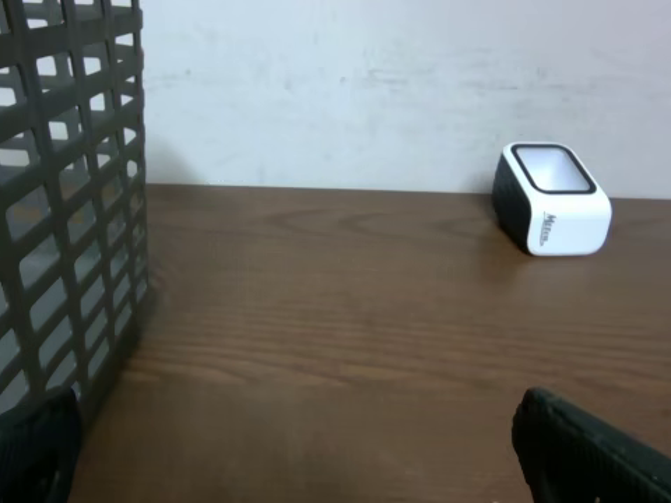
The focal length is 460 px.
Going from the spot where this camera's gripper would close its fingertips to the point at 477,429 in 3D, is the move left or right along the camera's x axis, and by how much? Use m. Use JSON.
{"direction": "right", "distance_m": 0.100}

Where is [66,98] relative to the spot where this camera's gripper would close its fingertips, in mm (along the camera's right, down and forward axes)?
(-106, -99, 89)

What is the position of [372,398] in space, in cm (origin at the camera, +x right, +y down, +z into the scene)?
(2.5, 10.1, 31.5)

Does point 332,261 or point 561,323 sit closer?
point 561,323

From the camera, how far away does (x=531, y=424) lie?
0.304 feet

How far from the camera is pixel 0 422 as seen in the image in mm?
69

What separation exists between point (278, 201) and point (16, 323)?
1.372 ft

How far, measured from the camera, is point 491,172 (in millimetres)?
619

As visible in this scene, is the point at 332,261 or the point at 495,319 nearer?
the point at 495,319

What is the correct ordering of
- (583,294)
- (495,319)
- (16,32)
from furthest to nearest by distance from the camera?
(583,294)
(495,319)
(16,32)

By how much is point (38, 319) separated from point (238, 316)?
7.90 inches

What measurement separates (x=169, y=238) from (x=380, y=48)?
0.318 m

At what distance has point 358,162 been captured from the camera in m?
0.589

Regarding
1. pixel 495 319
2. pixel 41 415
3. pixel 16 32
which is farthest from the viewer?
pixel 495 319

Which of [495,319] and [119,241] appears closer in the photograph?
[119,241]

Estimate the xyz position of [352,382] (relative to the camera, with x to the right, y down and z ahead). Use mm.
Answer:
(12, 93, 327)

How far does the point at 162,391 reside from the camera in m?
0.304

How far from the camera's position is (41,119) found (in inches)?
6.60

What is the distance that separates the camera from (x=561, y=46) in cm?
54.0

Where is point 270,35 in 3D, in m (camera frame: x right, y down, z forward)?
(-0.073, -0.240, 0.498)

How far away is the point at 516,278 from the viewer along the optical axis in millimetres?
459

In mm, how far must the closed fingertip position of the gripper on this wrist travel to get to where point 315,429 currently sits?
210

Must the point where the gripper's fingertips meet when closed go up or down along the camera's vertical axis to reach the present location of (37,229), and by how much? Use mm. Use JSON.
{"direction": "up", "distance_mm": 42}

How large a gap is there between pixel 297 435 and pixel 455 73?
0.445 meters

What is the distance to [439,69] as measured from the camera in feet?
1.764

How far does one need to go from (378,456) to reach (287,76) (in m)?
0.417

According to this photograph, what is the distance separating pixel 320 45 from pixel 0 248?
17.23 inches
